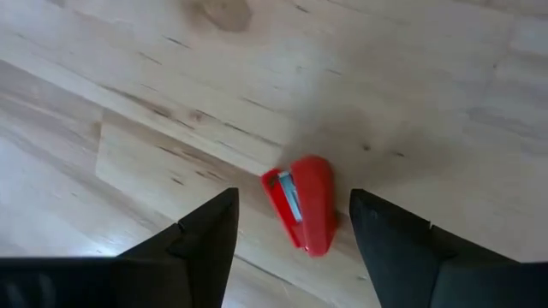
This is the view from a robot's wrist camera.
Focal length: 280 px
### what depth is the small red stapler at <301, 205> at
(A) 51 centimeters
(B) 11 centimeters
(C) 30 centimeters
(D) 18 centimeters
(B) 11 centimeters

